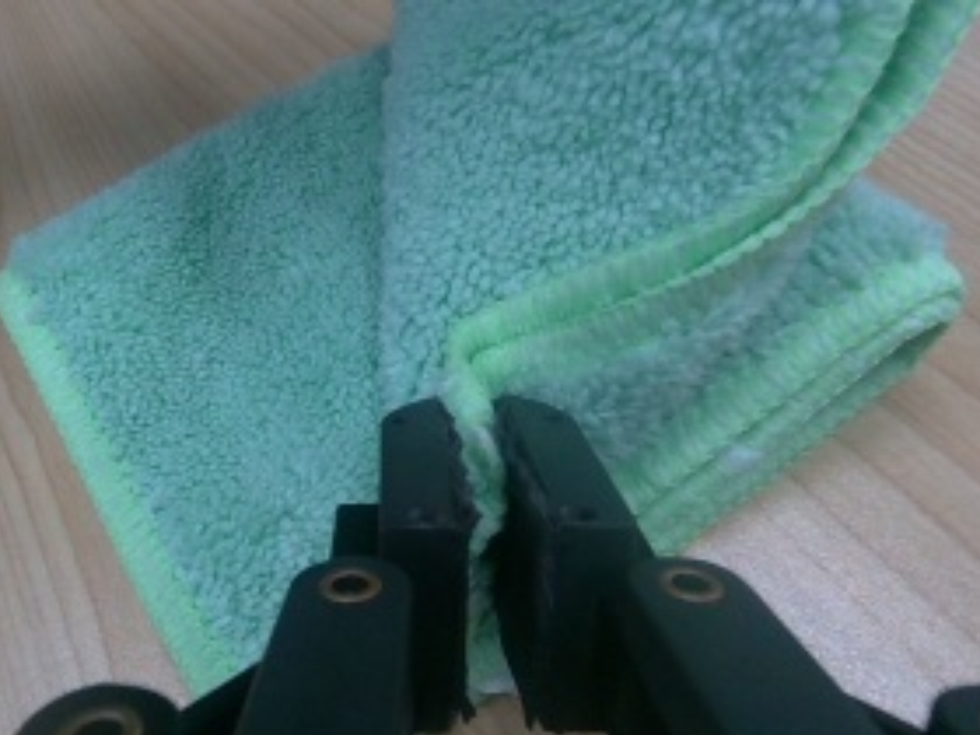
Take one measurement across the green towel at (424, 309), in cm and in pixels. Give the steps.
Physical size: about 13.2 cm
Edge pixels: (56, 418), (855, 182)
Size in the image = sqrt((855 - 56)^2 + (418 - 182)^2) = 833 px
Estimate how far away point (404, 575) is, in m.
0.072
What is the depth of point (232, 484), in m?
0.117
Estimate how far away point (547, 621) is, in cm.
7.6
